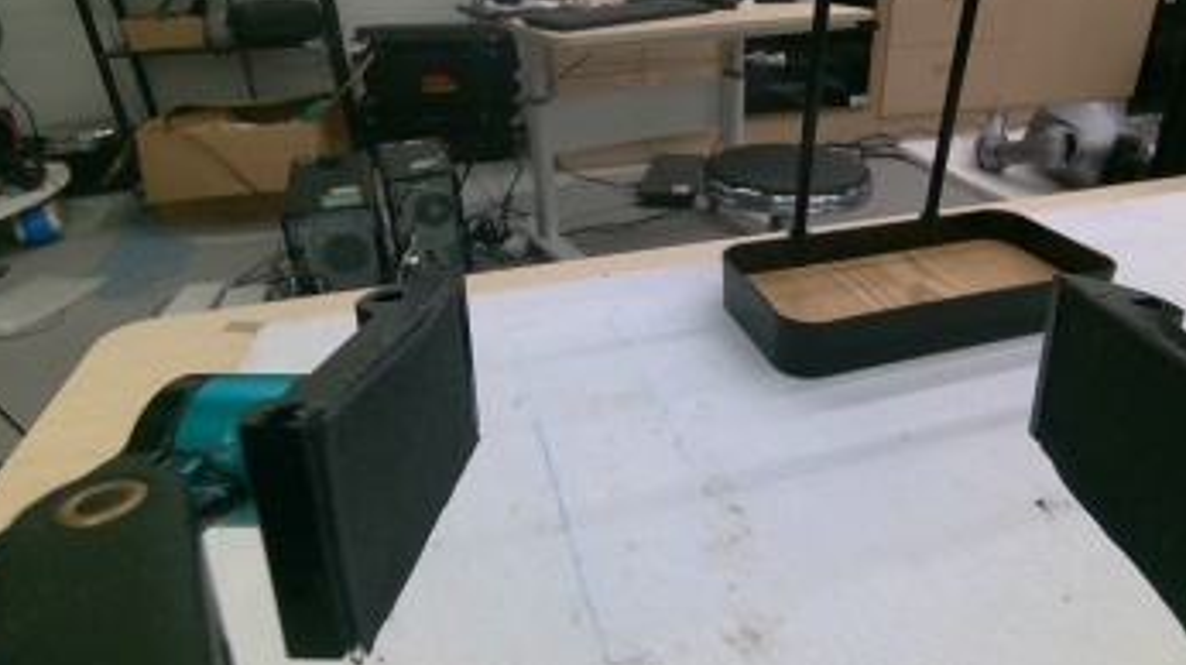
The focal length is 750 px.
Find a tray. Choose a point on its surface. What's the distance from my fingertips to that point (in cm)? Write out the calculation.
Where the fingertips would meet: at (746, 327), depth ~ 11.4 cm
Tray: at (903, 269), depth ~ 44.4 cm
Ahead = object depth - fingertip depth = 44.4 - 11.4 = 33.0 cm
Right of the fingertips ~ 12.2 cm
Down from the fingertips ~ -1.3 cm
Straight-line distance = sqrt(ahead**2 + right**2 + down**2) = sqrt(33.0**2 + 12.2**2 + (-1.3)**2) = 35.2 cm
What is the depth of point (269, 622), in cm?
23.7
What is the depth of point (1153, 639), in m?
0.227
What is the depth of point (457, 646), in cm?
22.8
